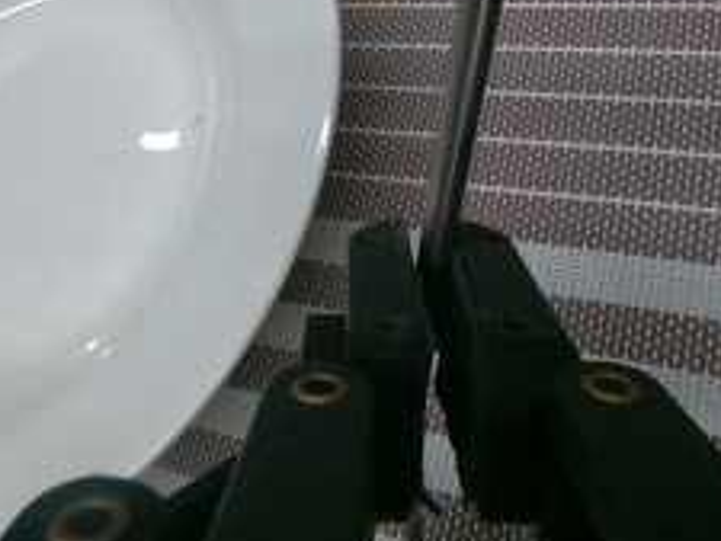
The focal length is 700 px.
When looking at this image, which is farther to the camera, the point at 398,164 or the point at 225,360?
the point at 398,164

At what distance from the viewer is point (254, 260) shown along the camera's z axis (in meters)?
0.140

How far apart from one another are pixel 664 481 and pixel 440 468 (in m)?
0.085

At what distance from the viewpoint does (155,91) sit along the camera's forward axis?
7.67 inches

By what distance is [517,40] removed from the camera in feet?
0.564

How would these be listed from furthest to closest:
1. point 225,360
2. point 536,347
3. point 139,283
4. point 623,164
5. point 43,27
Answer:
point 43,27 → point 139,283 → point 623,164 → point 225,360 → point 536,347

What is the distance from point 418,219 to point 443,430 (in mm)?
51

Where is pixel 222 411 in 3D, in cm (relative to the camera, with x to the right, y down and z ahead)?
(-3.3, 3.4, 17.0)

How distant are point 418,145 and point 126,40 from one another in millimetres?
97

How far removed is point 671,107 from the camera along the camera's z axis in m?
0.155

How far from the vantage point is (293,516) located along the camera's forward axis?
55 millimetres

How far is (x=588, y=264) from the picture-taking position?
15.1cm

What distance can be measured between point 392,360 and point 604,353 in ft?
0.277

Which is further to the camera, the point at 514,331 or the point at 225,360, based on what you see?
the point at 225,360

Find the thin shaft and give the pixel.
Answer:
[475,40]

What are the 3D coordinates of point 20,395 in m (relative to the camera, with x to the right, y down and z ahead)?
(-0.083, 0.030, 0.172)

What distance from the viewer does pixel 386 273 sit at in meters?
0.088

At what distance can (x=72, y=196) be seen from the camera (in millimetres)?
194
